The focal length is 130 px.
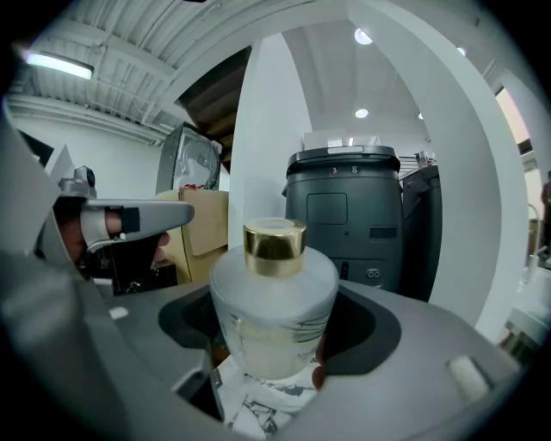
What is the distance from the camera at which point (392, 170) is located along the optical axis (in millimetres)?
413

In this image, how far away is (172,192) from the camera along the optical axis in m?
0.434

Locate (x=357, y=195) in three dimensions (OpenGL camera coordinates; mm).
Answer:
(311, 82, -447)

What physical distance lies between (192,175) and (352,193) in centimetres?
133.9

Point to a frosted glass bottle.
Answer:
[274, 296]

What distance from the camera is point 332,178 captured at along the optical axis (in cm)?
48.3

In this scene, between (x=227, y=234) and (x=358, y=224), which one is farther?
(x=227, y=234)

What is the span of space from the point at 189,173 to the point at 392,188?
150.0cm

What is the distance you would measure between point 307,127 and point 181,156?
2024 millimetres

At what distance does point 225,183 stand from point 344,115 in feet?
16.593

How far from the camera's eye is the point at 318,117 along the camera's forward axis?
420.0 cm

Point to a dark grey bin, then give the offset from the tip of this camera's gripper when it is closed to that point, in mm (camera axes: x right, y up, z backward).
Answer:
(349, 225), offset (286, 21, -346)

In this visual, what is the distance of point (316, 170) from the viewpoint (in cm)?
51.1

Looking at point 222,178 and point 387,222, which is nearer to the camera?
point 387,222

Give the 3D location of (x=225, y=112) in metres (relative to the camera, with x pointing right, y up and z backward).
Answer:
(-0.716, 1.483, -1.504)

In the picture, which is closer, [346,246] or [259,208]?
[346,246]

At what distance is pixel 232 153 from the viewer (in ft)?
1.956

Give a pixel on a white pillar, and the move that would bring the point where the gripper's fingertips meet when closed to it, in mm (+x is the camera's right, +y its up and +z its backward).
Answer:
(267, 129), offset (-45, 598, -625)

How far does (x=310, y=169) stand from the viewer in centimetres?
52.2

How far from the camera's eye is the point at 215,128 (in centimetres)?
167.6
